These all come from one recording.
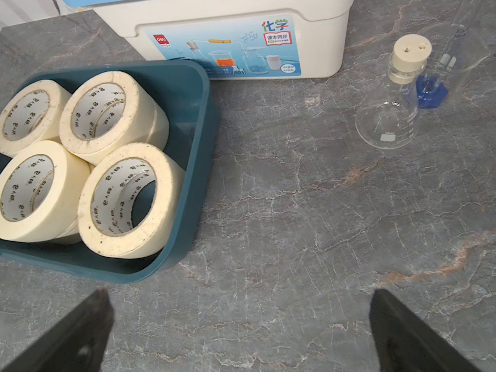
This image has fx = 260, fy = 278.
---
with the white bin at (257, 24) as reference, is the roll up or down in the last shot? down
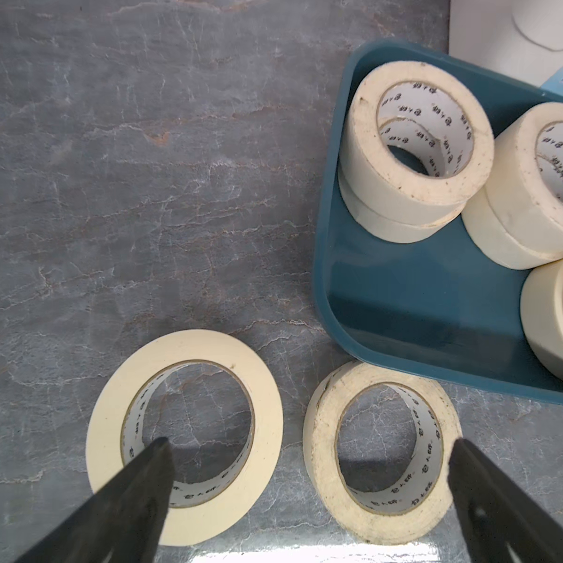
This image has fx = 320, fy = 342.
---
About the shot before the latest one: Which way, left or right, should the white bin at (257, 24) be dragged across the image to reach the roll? left
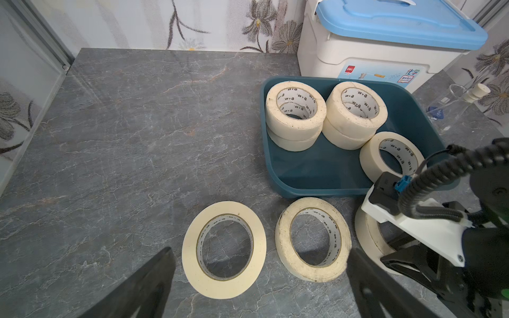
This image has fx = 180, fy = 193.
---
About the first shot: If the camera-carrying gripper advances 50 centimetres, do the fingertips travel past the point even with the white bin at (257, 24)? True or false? true
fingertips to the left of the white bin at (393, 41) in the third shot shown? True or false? true
